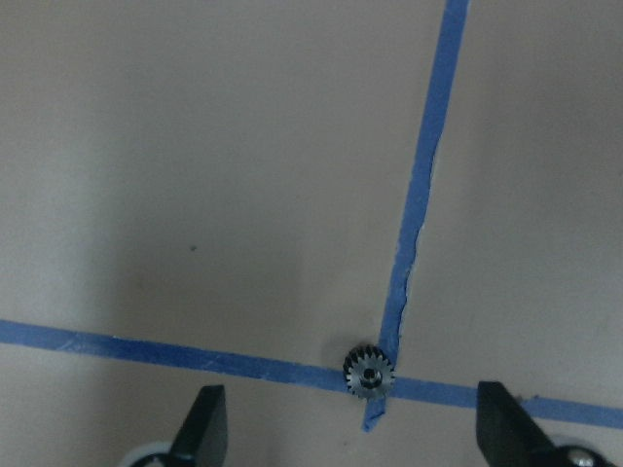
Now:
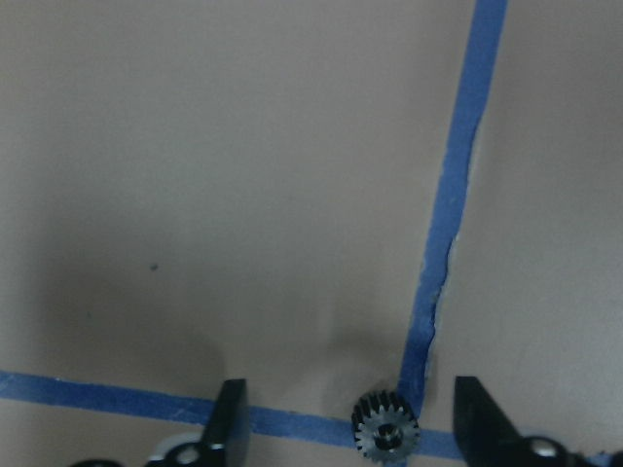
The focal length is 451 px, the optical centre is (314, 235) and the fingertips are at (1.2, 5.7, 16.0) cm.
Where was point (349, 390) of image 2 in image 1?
[341, 345]
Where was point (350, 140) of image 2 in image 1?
[342, 153]
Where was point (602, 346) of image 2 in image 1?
[533, 311]
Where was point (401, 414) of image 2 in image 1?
[381, 360]
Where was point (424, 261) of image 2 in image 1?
[398, 245]
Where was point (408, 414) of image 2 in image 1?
[386, 361]
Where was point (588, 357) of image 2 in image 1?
[522, 320]
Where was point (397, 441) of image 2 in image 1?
[378, 382]
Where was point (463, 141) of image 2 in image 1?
[427, 155]
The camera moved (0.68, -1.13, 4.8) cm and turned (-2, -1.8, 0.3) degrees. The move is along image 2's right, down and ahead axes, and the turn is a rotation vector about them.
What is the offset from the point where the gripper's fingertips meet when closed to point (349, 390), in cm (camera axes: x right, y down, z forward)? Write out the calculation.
Match in image 1: (341, 345)
Lens distortion: small
With the camera's turn undone = (341, 345) rotated by (2, 1.8, -0.3) degrees = (356, 329)
Parallax in y = 329 - 390 = -61 px
Pixels from centre = 329 - 235 = 94 px
Depth = (focal length * move down - pixels from centre * move ahead) / parallax = (451 * (-1.13) - 94 * 4.8) / (-61) = (-509.63 - 451.2) / (-61) = -960.83 / (-61) = 15.8 cm
Right of the camera = (x - centre x) * depth / focal length = (349 - 314) * 15.8 / 451 = 1.2 cm
Down from the camera = (y - centre y) * depth / focal length = (390 - 235) * 15.8 / 451 = 5.4 cm
From the fingertips = (right, down, depth) - fingertips = (1.2, 5.4, 15.8) - (1.2, 5.7, 16.0) = (0.0, -0.3, -0.2) cm
Would closing now pinch that exact spot? yes
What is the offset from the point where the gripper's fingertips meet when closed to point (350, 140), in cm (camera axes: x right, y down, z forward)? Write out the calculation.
Match in image 1: (342, 153)
Lens distortion: small
With the camera's turn undone = (342, 153) rotated by (2, 1.8, -0.3) degrees = (356, 136)
Parallax in x = 356 - 350 = 6 px, too small to triangulate
Depth: about 14.6 cm
Right of the camera = (x - centre x) * depth / focal length = (350 - 314) * 14.6 / 451 = 1.2 cm
Down from the camera = (y - centre y) * depth / focal length = (140 - 235) * 14.6 / 451 = -3.1 cm
From the fingertips = (right, down, depth) - fingertips = (1.2, -3.1, 14.6) - (1.2, 5.7, 16.0) = (0.0, -8.8, -1.4) cm
Would closing now pinch that exact spot? no
